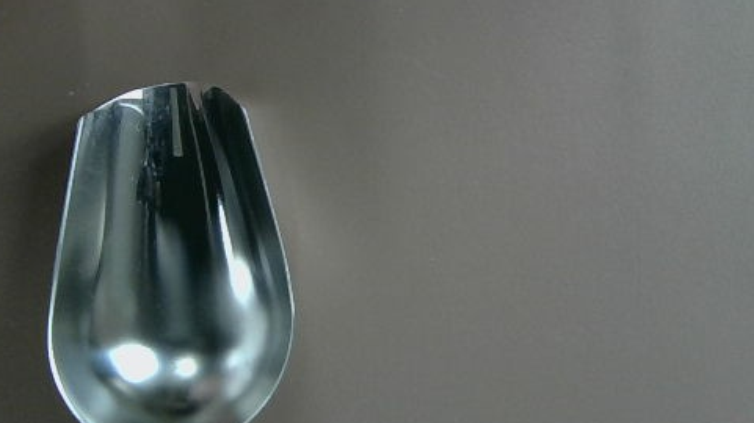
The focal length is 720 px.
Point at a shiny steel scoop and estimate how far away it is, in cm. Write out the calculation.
Pixel: (173, 303)
Edge pixels: (55, 267), (291, 296)
Span in the image = √((291 − 55)² + (296 − 267)²) = 238 px
True span ≈ 9.7 cm
Depth = focal length × true span / span in the image = 720 × 9.7 / 238 = 29.3 cm
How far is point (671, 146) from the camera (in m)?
0.336
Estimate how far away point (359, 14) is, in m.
0.326
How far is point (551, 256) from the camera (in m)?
0.334
